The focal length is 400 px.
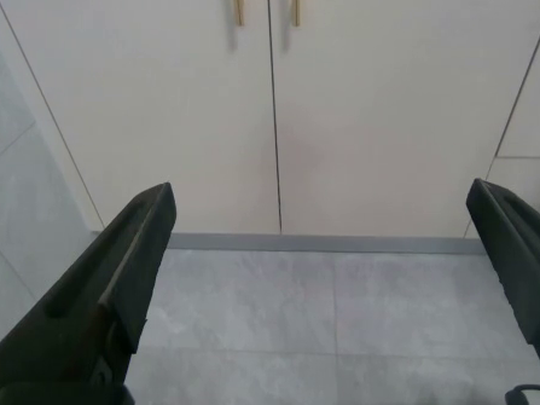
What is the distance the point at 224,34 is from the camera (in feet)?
1.876

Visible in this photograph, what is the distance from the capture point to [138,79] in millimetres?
629

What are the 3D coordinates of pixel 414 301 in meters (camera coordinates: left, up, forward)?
(-0.305, -0.209, 0.814)

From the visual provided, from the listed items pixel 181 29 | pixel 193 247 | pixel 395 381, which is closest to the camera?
pixel 181 29

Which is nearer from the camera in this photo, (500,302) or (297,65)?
(297,65)

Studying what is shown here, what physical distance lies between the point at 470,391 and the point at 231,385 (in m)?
0.431

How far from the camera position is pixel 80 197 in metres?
0.807

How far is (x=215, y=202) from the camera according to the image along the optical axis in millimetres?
788

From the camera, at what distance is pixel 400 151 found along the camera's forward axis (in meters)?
0.674

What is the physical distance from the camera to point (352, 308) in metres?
0.814

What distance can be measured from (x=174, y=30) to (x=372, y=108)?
0.315m

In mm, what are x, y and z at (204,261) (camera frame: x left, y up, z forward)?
(151, -139, 933)

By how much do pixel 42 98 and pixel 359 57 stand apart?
50.5 cm

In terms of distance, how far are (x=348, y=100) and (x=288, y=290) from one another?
1.415 feet

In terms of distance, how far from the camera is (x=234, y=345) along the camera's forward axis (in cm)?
77.6

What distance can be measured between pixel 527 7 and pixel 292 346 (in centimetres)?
66.5

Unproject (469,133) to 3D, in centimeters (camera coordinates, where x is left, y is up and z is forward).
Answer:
(-32.9, 11.4, 63.8)

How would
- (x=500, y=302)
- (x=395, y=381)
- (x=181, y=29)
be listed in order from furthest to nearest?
(x=500, y=302) → (x=395, y=381) → (x=181, y=29)

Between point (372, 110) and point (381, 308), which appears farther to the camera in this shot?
point (381, 308)

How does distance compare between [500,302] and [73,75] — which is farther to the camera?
[500,302]

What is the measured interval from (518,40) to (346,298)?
55.5 cm

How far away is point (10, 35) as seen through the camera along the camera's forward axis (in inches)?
23.75

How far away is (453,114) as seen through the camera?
2.029ft
